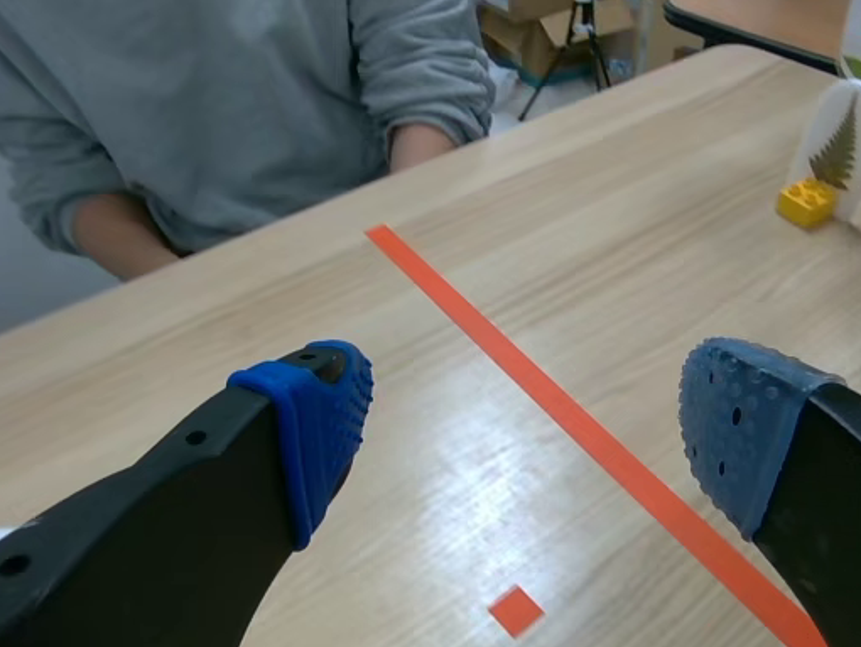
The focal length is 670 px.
If someone looks at this photo as it is, which side, right or left, should they search for the yellow brick at [806, 203]?
Answer:
Right
Swinging the camera to the right, is the yellow brick at [806, 203] lost from view earlier or later than the middle of the current shot?
Answer:
Later
